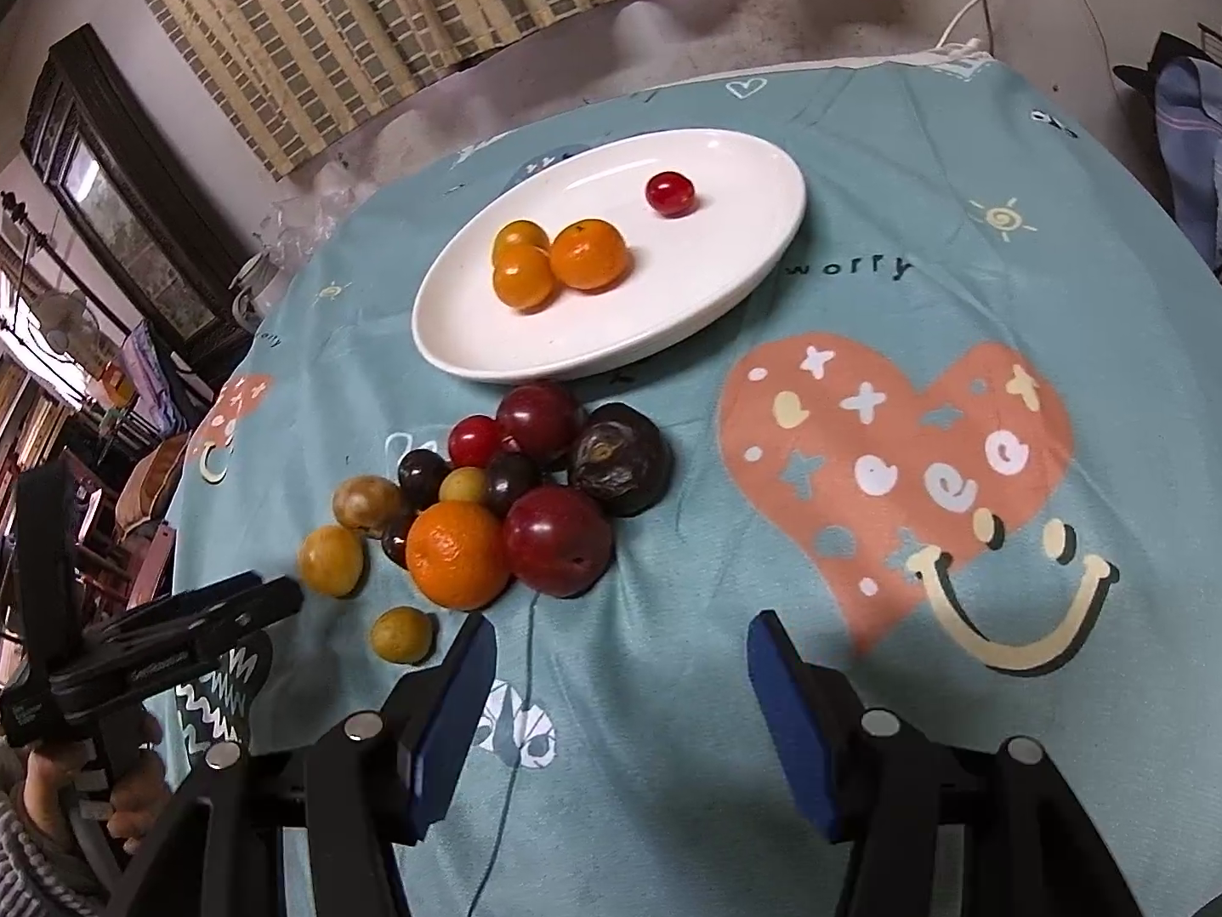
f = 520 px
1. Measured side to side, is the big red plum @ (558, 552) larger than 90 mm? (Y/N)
N
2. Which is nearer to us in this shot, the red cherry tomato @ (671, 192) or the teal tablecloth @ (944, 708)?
the teal tablecloth
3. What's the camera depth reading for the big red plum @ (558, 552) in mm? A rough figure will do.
184 mm
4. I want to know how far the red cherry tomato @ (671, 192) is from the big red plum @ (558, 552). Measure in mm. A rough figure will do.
238 mm
